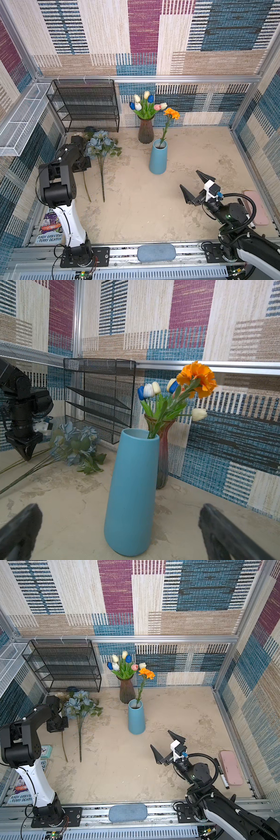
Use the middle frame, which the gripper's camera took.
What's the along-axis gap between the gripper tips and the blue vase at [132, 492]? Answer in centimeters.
14.4 centimeters.
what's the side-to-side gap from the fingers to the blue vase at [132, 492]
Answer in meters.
Right 0.023 meters.
